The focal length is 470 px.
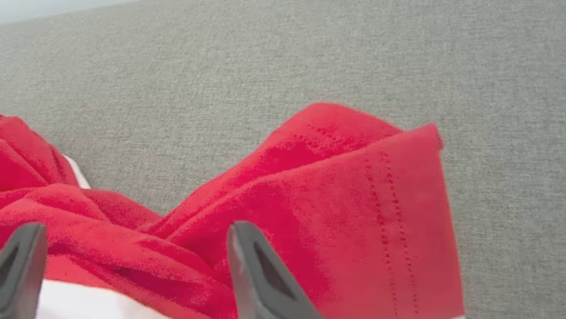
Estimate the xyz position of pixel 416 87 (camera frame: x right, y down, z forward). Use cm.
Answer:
(6.5, -3.6, 26.6)

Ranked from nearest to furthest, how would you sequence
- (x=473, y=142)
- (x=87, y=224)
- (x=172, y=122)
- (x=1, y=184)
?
(x=87, y=224), (x=1, y=184), (x=473, y=142), (x=172, y=122)

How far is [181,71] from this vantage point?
0.31m

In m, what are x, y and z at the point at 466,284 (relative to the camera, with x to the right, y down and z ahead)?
(0.068, 0.048, 0.199)

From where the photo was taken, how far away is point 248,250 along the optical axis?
9.6 cm

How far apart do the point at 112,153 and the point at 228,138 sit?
7.1cm

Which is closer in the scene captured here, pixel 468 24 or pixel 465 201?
pixel 465 201

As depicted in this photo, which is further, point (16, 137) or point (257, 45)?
point (257, 45)

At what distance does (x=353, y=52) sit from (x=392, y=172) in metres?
0.16

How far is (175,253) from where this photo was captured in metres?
0.16

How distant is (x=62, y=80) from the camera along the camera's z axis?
1.069 feet

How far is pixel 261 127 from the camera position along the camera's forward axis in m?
0.26

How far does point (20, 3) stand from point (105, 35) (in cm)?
33.2

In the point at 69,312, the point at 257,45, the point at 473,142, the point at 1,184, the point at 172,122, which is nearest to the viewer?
the point at 69,312

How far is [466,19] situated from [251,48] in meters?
0.12

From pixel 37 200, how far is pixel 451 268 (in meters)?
0.15

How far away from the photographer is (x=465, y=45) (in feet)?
0.93

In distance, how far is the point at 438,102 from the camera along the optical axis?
257mm

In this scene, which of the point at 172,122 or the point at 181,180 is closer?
the point at 181,180

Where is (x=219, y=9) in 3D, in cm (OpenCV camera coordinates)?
(-4.8, -11.4, 36.1)

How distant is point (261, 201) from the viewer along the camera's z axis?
156mm

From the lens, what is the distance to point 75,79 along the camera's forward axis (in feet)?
1.06

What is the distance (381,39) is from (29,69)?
261 mm
